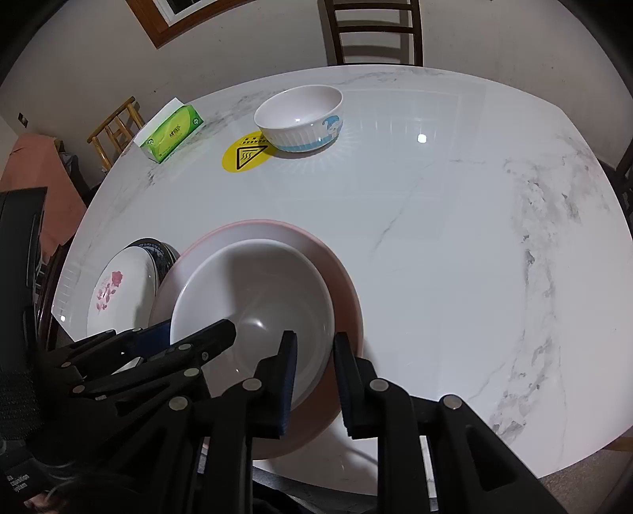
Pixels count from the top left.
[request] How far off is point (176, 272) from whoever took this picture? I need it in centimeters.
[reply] 16.3
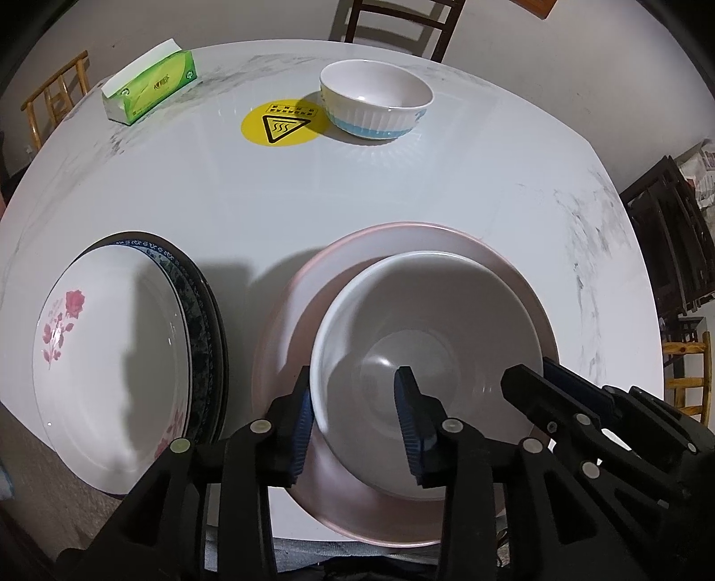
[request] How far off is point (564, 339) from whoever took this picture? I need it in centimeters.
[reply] 22.1
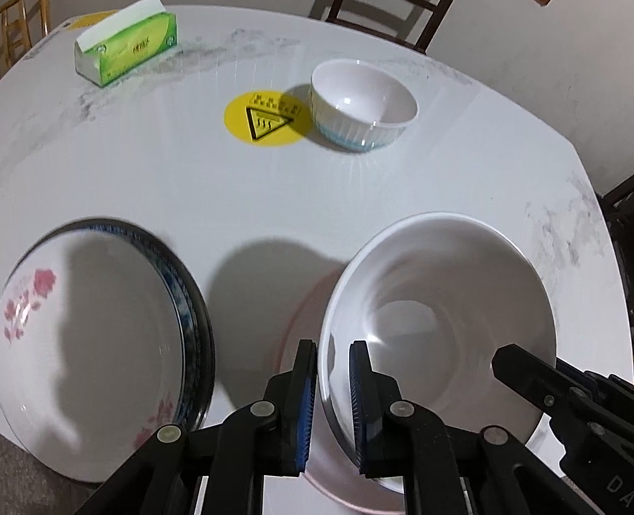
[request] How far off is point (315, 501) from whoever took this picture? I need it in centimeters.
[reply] 17.5
